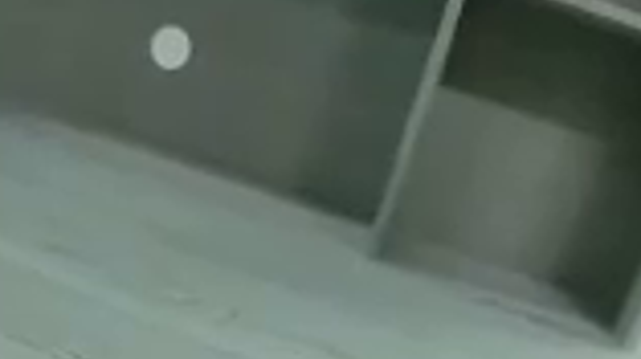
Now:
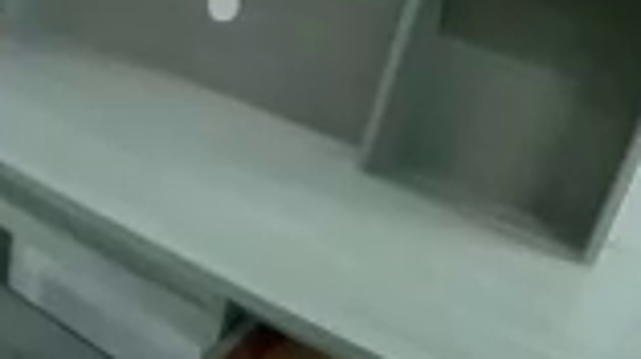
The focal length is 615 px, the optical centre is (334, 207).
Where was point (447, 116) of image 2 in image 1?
[450, 178]
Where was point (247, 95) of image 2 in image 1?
[202, 157]
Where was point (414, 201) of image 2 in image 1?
[440, 297]
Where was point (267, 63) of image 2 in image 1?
[225, 118]
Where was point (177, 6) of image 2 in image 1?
[111, 50]
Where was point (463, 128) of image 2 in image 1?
[470, 192]
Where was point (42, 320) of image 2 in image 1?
out of view
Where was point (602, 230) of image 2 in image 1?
out of view
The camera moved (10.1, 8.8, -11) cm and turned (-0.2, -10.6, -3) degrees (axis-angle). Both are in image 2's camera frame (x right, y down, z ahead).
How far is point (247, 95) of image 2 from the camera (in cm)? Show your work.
Same point in image 1: (202, 157)
Lens distortion: small
Corrected for the turn = (202, 157) rotated by (0.2, 10.6, 3) degrees = (320, 152)
Disparity in x = 320 − 247 = 73 px
Pixels from centre = 320 − 334 = -14 px
Depth = (focal length × move right − pixels from centre × move ahead) ÷ disparity = (615 × 10.1 − (-14) × (-11)) ÷ 73 = (6211.5 − 154) ÷ 73 = 6057.5 ÷ 73 = 83.0 cm
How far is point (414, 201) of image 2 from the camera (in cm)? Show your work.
Same point in image 1: (440, 297)
Lens distortion: small
Corrected for the turn = (440, 297) rotated by (0.2, 10.6, 3) degrees = (557, 308)
Disparity in x = 557 − 414 = 143 px
Pixels from centre = 557 − 334 = 223 px
Depth = (focal length × move right − pixels from centre × move ahead) ÷ disparity = (615 × 10.1 − 223 × (-11)) ÷ 143 = (6211.5 − (-2453)) ÷ 143 = 8664.5 ÷ 143 = 60.6 cm
